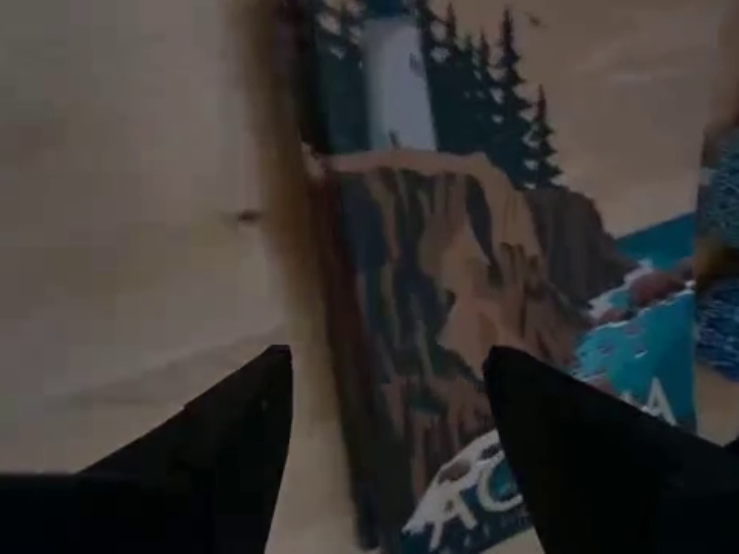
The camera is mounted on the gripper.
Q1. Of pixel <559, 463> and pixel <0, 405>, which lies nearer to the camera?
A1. pixel <559, 463>

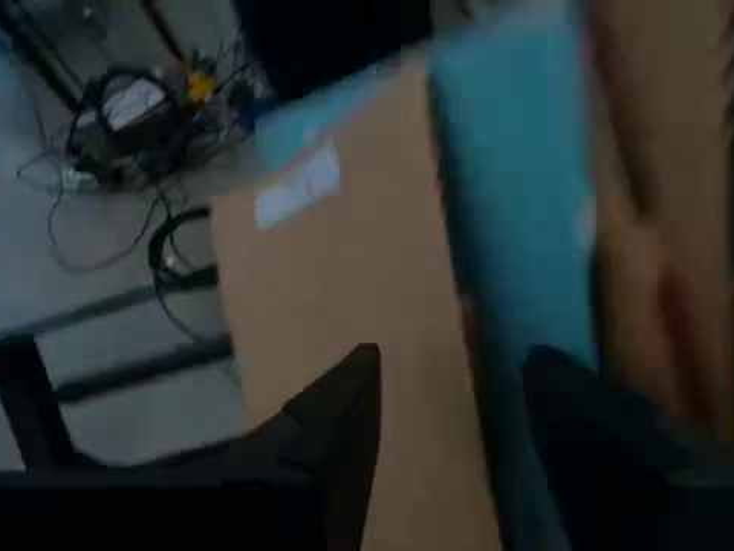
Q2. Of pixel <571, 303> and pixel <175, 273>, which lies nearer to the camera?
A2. pixel <571, 303>

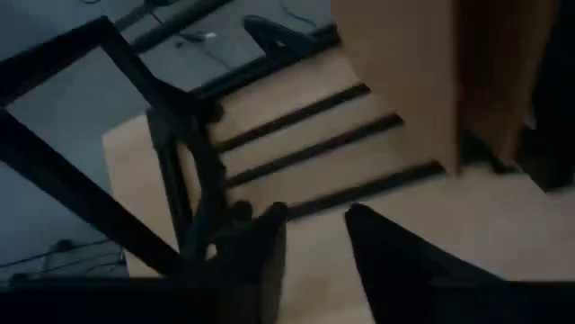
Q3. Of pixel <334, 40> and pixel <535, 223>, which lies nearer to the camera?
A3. pixel <535, 223>

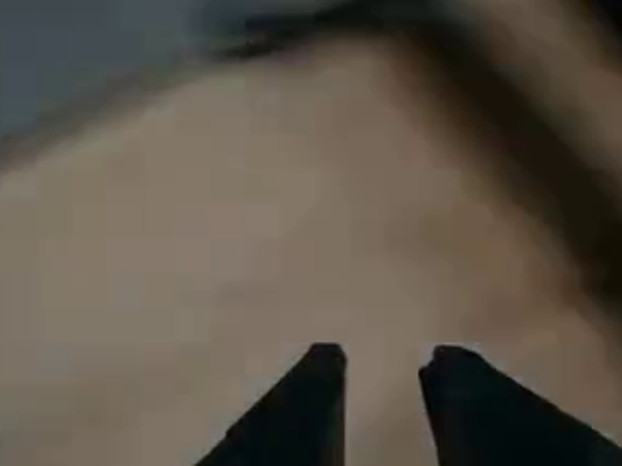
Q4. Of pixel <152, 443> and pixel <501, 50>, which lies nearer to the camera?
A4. pixel <152, 443>

